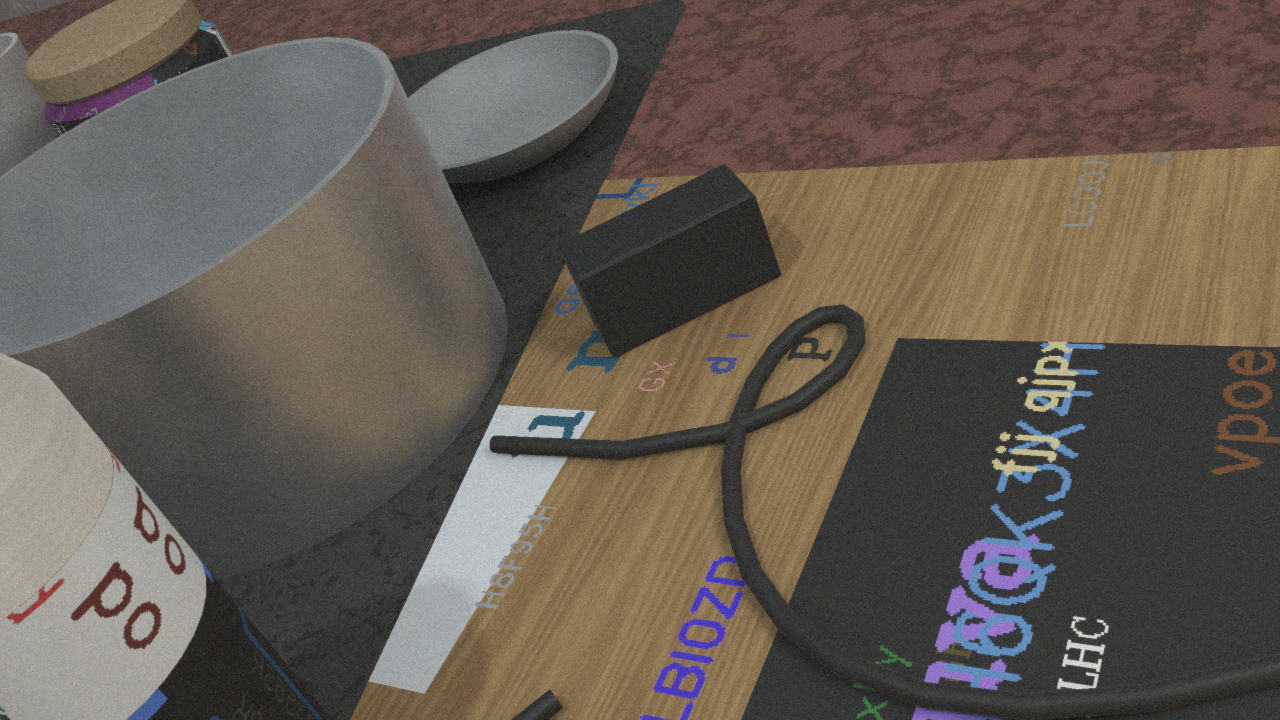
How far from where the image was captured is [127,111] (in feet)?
1.492

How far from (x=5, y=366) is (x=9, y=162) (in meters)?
0.456

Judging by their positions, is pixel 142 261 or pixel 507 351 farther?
pixel 142 261

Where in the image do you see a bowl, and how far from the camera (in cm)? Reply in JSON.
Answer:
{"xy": [515, 103], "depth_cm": 56.1}

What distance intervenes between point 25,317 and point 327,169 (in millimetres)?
118

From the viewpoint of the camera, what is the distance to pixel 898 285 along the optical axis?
1.241 feet

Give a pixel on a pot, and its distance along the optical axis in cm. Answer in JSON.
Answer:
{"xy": [273, 330], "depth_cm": 33.9}

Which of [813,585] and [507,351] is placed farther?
[507,351]

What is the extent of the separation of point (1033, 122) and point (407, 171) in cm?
159.9

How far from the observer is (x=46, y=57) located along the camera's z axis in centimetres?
52.0

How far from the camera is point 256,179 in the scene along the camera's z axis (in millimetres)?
480

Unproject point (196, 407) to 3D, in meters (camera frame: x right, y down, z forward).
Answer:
(-0.121, 0.013, 0.340)

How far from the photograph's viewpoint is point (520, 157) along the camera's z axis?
1.603ft

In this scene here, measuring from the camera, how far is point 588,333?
0.414m

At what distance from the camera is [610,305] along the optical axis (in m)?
0.387

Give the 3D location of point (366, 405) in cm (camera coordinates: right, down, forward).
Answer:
(-8.0, 1.3, 36.5)

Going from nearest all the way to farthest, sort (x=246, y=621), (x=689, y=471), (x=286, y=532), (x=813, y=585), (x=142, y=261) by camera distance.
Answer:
(x=246, y=621) < (x=813, y=585) < (x=689, y=471) < (x=286, y=532) < (x=142, y=261)

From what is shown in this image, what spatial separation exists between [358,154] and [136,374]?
0.084 meters

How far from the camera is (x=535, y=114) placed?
54.7 centimetres
